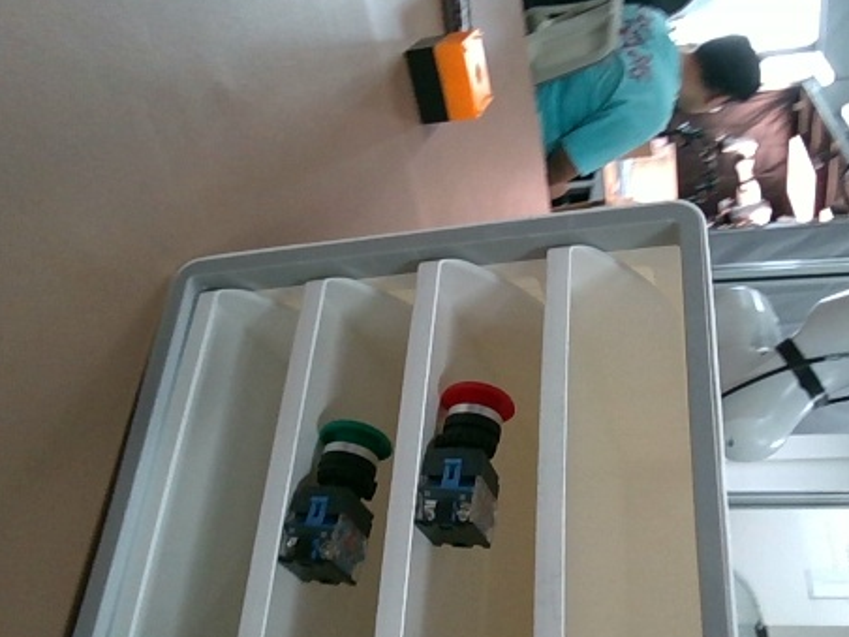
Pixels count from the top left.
- To put the green button located at 331,504 where the red button located at 459,461 is, should it go right or left in the photo?
= right
- Is the red button located at 459,461 too wide to fit in a gripper that opens to 8.2 centimetres?
= no
